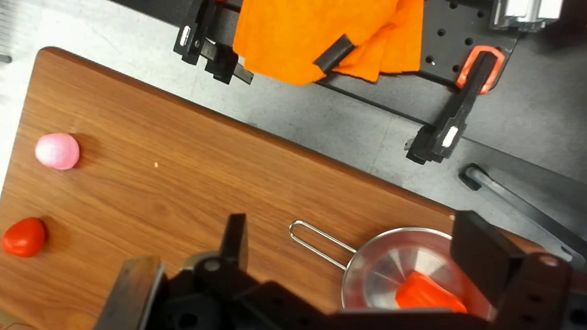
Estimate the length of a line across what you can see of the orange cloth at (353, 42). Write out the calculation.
Actual span: about 18.0 cm
Edge pixels: (233, 42), (421, 42)
Apparent span = 421 - 233 = 188 px
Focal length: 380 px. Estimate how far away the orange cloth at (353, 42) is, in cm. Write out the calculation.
Distance from the camera = focal length * actual span / apparent span = 380 * 18.0 / 188 = 36.4 cm
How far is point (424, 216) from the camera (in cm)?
37.5
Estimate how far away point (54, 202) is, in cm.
46.7
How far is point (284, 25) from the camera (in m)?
0.357
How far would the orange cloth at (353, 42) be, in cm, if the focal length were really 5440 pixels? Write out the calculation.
Distance from the camera = focal length * actual span / apparent span = 5440 * 18.0 / 188 = 520.9 cm
